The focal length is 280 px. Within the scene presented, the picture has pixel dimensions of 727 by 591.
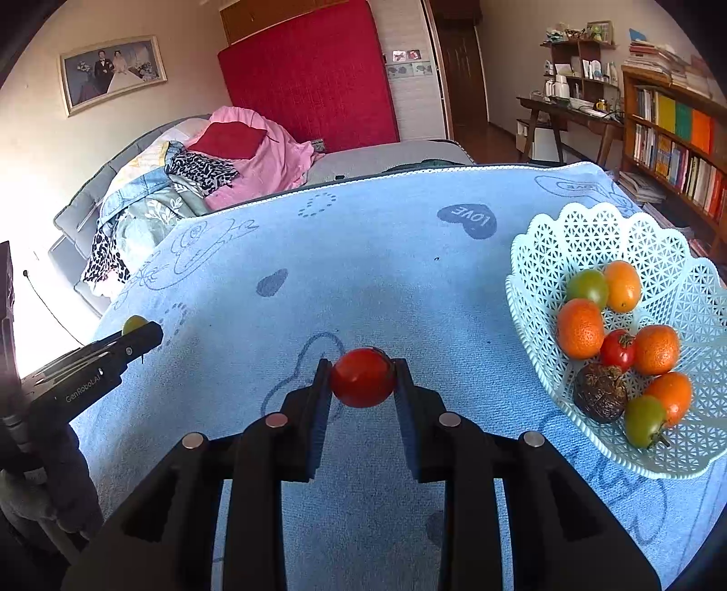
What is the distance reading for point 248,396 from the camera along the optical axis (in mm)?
182

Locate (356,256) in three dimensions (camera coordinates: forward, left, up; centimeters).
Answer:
(27.0, 0.4, 4.0)

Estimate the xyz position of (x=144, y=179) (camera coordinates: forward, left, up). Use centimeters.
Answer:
(82.4, 89.5, 49.2)

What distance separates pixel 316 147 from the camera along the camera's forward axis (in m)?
2.580

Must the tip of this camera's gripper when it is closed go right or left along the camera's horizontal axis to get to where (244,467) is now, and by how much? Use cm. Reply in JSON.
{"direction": "left", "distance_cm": 3.1}

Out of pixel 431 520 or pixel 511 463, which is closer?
pixel 511 463

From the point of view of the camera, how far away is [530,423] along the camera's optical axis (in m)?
0.128

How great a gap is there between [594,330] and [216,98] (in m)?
3.464

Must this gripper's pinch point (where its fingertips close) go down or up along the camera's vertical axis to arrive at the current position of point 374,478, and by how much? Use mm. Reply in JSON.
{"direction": "down", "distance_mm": 62}

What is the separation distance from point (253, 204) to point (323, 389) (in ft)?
1.404

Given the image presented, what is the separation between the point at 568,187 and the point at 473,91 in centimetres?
526.6

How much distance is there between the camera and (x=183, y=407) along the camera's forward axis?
0.592ft

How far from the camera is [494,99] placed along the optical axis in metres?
3.369

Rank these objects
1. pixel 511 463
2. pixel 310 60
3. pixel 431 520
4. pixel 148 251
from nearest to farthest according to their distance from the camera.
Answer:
1. pixel 511 463
2. pixel 431 520
3. pixel 148 251
4. pixel 310 60

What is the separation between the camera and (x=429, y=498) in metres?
0.116

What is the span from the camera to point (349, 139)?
8.543ft

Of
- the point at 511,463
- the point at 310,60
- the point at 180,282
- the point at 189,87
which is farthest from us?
the point at 310,60

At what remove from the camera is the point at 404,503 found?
0.117 m

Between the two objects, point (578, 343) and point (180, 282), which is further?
point (180, 282)

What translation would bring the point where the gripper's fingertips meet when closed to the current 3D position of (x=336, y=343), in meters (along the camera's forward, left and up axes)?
(0.073, 0.019, 0.003)

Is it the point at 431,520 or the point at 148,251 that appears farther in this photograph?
the point at 148,251

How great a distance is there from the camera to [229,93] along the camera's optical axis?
2.359 metres

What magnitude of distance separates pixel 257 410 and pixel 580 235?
0.283m

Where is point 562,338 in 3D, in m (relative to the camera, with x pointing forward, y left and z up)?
(0.137, -0.123, -0.024)

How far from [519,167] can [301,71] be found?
292.7cm

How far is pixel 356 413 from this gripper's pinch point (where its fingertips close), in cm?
4.6

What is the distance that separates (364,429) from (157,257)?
0.446m
